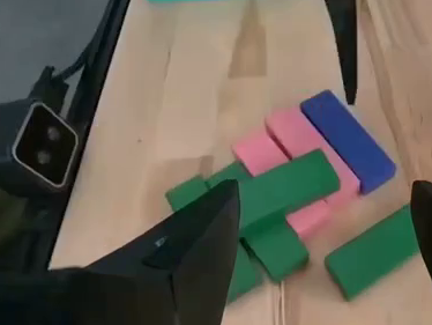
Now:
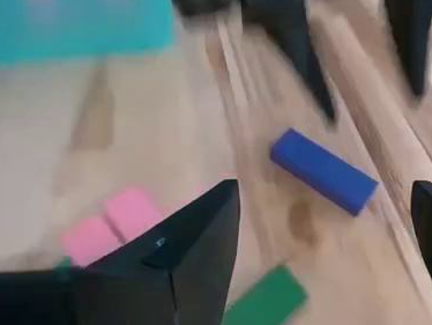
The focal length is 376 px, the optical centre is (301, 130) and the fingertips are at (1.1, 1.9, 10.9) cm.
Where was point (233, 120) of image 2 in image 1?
[378, 61]
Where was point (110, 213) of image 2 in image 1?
[272, 129]
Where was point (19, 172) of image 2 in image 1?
[191, 91]
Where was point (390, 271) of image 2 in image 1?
out of view
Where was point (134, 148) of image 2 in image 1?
[286, 78]
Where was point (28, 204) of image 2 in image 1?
[200, 117]
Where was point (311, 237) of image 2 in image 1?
out of view
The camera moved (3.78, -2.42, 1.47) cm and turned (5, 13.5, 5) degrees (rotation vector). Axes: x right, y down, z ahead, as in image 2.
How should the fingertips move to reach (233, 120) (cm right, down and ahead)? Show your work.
Same point in image 1: (378, 61)
Lens distortion: small
With the camera's turn undone = (378, 61) rotated by (-5, -13.5, -5) degrees = (283, 93)
Shift in x = 283 - 233 = 50 px
Pixels from centre = 283 - 301 = -18 px
Depth = (focal length · move right - pixels from centre · move ahead) / shift = (376 · 3.78 - (-18) · 1.47) / 50 = (1421.28 - (-26.46)) / 50 = 1447.74 / 50 = 29.0 cm
Right of the camera = (x - centre x) · depth / focal length = (233 - 301) · 29.0 / 376 = -5.2 cm
Down from the camera = (y - centre y) · depth / focal length = (120 - 130) · 29.0 / 376 = -0.8 cm
From the fingertips = (right, down, depth) - fingertips = (-5.2, -0.8, 29.0) - (1.1, 1.9, 10.9) = (-6.3, -2.7, 18.1) cm
Between the fingers? no
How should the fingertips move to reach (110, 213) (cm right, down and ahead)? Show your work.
Same point in image 1: (272, 129)
Lens distortion: small
With the camera's turn undone = (272, 129) rotated by (-5, -13.5, -5) degrees = (181, 169)
Shift in x = 181 - 110 = 71 px
Pixels from centre = 181 - 301 = -120 px
Depth = (focal length · move right - pixels from centre · move ahead) / shift = (376 · 3.78 - (-120) · 1.47) / 71 = (1421.28 - (-176.4)) / 71 = 1597.68 / 71 = 22.5 cm
Right of the camera = (x - centre x) · depth / focal length = (110 - 301) · 22.5 / 376 = -11.4 cm
Down from the camera = (y - centre y) · depth / focal length = (213 - 130) · 22.5 / 376 = 5.0 cm
From the fingertips = (right, down, depth) - fingertips = (-11.4, 5.0, 22.5) - (1.1, 1.9, 10.9) = (-12.5, 3.1, 11.6) cm
Between the fingers? no
